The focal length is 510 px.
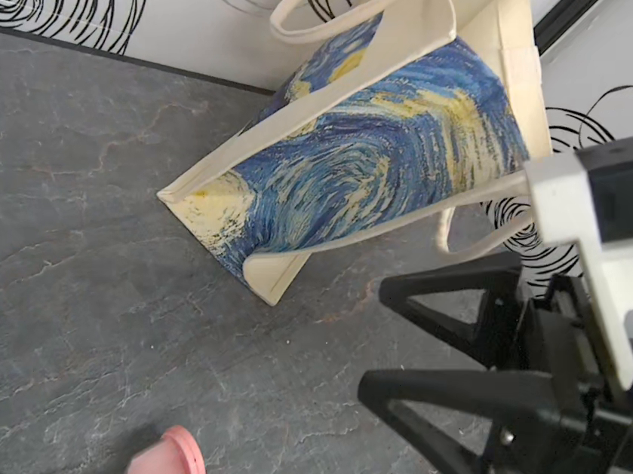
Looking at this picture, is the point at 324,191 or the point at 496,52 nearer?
the point at 324,191

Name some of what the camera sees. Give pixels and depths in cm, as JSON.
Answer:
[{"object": "canvas bag", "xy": [376, 138], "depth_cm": 42.3}]

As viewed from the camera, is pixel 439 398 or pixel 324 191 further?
pixel 324 191

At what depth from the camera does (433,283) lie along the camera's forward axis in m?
0.31

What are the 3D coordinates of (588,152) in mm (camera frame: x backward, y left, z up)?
(-228, -111, 34)

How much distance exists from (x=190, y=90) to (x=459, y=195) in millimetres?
374

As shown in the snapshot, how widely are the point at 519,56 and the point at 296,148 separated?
25.9 centimetres

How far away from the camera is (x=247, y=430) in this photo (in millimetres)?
422

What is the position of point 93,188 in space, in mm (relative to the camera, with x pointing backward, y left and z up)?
(-452, 213, 43)

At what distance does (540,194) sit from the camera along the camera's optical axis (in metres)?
0.22

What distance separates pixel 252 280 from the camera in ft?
1.63

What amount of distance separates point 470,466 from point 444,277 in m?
0.10

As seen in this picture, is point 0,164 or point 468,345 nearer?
point 468,345

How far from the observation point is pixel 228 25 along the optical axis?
0.64 meters

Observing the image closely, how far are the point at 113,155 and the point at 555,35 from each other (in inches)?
28.20

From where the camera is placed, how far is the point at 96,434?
35.0 cm

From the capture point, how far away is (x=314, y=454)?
44.9 centimetres

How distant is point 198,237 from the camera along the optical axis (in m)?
0.49
